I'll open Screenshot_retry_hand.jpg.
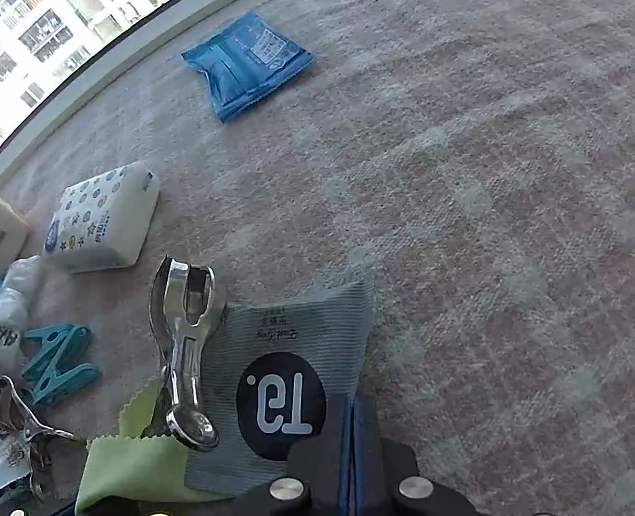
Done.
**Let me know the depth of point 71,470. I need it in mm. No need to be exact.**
That's 167 millimeters.

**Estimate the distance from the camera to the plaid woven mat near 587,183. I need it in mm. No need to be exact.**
Approximately 139 millimeters.

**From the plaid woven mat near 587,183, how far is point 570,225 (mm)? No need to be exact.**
About 22 millimeters apart.

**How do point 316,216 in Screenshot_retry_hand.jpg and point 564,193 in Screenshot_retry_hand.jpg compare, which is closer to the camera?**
The nearer one is point 564,193 in Screenshot_retry_hand.jpg.

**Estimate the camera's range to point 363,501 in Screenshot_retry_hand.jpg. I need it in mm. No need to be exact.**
About 72 millimeters.

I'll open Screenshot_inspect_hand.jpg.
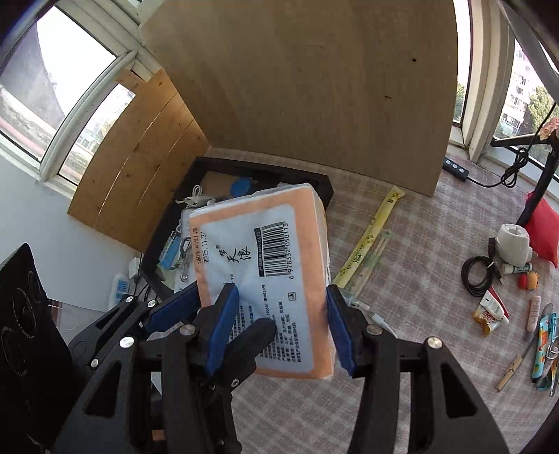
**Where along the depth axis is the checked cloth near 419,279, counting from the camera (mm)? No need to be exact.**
Roughly 248 millimeters from the viewpoint.

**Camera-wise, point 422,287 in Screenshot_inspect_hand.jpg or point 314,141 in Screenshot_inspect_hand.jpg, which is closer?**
Point 422,287 in Screenshot_inspect_hand.jpg is nearer the lens.

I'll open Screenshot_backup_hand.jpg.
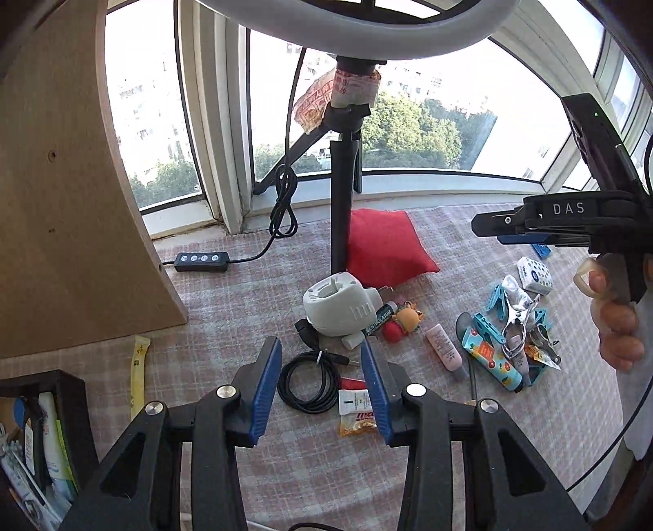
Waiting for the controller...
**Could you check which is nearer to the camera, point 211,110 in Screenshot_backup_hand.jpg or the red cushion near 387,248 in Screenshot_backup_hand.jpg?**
Point 211,110 in Screenshot_backup_hand.jpg is nearer.

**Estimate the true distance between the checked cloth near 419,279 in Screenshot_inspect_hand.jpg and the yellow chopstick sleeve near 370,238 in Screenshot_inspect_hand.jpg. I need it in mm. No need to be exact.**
Best guess: 95 millimeters.

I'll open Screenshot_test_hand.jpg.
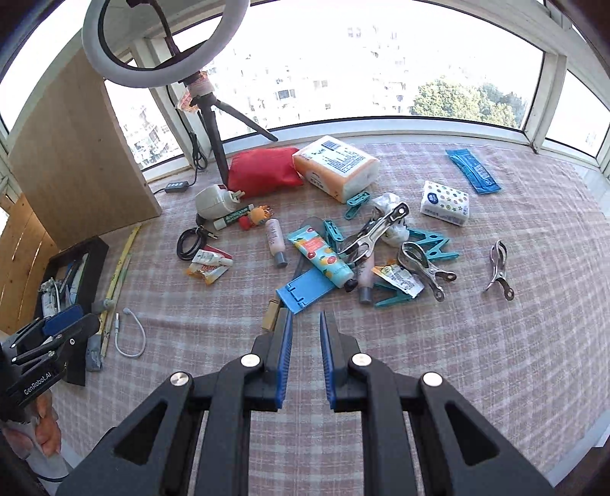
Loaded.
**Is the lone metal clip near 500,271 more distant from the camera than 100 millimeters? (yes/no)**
yes

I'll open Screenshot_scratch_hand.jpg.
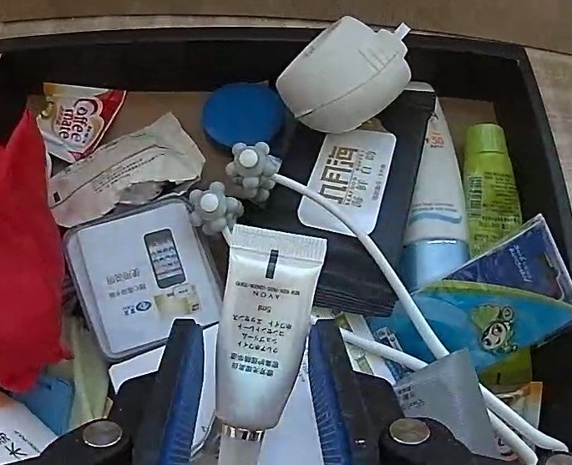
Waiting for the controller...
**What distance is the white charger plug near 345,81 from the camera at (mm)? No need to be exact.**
241 millimeters.

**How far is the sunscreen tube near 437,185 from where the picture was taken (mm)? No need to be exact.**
I'd estimate 274 millimeters.

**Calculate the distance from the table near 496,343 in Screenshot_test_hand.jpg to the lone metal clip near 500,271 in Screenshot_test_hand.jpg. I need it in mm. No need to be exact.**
Estimated: 99 millimeters.

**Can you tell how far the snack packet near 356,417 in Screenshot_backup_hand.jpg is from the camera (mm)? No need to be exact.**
Looks like 202 millimeters.

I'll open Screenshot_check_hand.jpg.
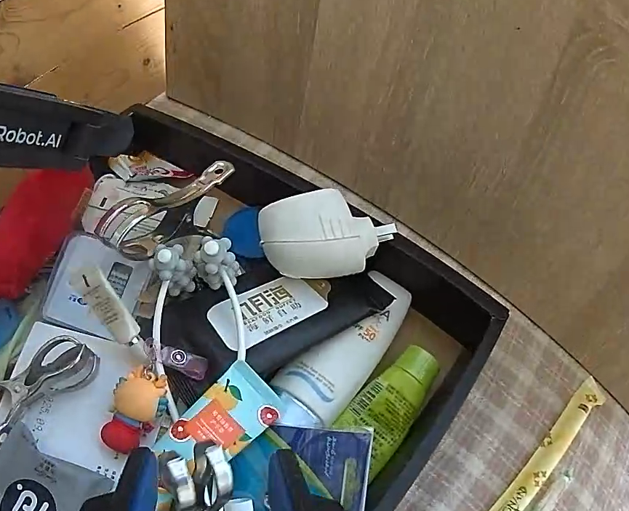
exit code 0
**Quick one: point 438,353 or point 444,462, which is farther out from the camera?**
Point 438,353 sits farther back.

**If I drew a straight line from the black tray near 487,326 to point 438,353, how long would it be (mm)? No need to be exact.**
Just about 45 millimeters.

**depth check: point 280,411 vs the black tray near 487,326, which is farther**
That's the black tray near 487,326.

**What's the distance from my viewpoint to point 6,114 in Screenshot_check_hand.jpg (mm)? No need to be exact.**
81 millimeters from the camera.

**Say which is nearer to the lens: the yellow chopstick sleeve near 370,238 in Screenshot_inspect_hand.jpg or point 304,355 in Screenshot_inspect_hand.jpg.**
Point 304,355 in Screenshot_inspect_hand.jpg is closest.

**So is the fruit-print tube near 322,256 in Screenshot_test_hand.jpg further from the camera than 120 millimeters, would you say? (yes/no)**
yes

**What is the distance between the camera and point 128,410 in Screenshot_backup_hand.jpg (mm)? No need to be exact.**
Around 173 millimeters.

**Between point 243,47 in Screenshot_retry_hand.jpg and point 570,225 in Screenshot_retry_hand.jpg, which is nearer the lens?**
The closer one is point 570,225 in Screenshot_retry_hand.jpg.

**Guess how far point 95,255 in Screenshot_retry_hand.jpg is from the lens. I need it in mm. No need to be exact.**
Approximately 198 millimeters.

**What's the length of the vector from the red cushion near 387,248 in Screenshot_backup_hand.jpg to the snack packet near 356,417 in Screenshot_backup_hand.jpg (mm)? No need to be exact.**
It's about 173 millimeters.

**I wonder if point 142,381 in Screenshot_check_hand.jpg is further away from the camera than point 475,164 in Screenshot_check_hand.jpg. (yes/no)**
no

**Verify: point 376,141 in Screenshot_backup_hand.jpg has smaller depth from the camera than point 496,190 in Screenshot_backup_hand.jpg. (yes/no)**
yes

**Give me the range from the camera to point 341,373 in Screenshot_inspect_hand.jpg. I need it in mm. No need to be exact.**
About 246 millimeters from the camera.

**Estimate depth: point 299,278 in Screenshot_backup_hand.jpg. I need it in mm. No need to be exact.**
282 millimeters or so.

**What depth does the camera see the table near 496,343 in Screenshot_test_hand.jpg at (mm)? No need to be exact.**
Close to 206 millimeters.

